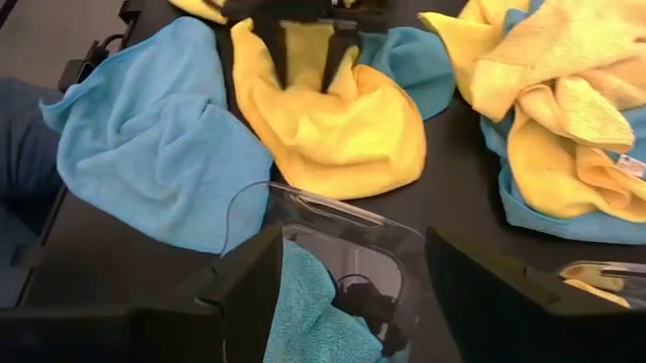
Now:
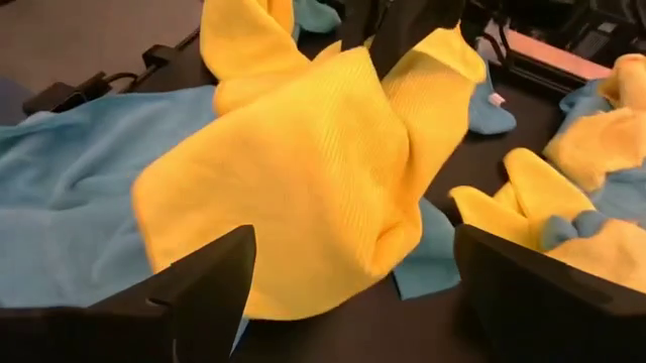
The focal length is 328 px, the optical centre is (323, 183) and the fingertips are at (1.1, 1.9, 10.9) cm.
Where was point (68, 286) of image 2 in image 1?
[146, 191]
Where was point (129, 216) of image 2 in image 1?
[163, 134]
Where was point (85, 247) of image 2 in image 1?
[144, 165]
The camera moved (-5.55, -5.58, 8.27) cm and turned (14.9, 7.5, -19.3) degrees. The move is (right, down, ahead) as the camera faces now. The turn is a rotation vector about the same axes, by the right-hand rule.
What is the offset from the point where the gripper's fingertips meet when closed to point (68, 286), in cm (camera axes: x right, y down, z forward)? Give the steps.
Same point in image 1: (146, 191)
Lens distortion: small
Corrected for the turn = (146, 191) rotated by (-14.9, -7.5, 19.3) degrees = (76, 207)
Disparity in y = 207 − 286 = -79 px
Pixels from centre = 207 − 183 = 24 px
Depth = (focal length × move down − pixels from centre × move ahead) / disparity = (328 × (-5.58) − 24 × 8.27) / (-79) = (-1830.24 − 198.48) / (-79) = -2028.72 / (-79) = 25.7 cm
Right of the camera ≈ -20.3 cm
Down from the camera ≈ 8.2 cm
From the fingertips = (right, down, depth) − fingertips = (-20.3, 8.2, 25.7) − (1.1, 1.9, 10.9) = (-21.4, 6.3, 14.8) cm
Would closing now pinch that exact spot? no
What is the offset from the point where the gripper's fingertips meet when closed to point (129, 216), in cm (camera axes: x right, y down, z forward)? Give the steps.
Same point in image 1: (163, 134)
Lens distortion: small
Corrected for the turn = (163, 134) rotated by (-14.9, -7.5, 19.3) degrees = (124, 158)
Disparity in y = 158 − 216 = -58 px
Pixels from centre = 158 − 183 = -25 px
Depth = (focal length × move down − pixels from centre × move ahead) / disparity = (328 × (-5.58) − (-25) × 8.27) / (-58) = (-1830.24 − (-206.75)) / (-58) = -1623.49 / (-58) = 28.0 cm
Right of the camera = (x − centre x) × depth / focal length = (129 − 323) × 28.0 / 328 = -16.6 cm
Down from the camera = (y − centre y) × depth / focal length = (216 − 183) × 28.0 / 328 = 2.8 cm
From the fingertips = (right, down, depth) − fingertips = (-16.6, 2.8, 28.0) − (1.1, 1.9, 10.9) = (-17.7, 0.9, 17.1) cm
Would closing now pinch that exact spot? no
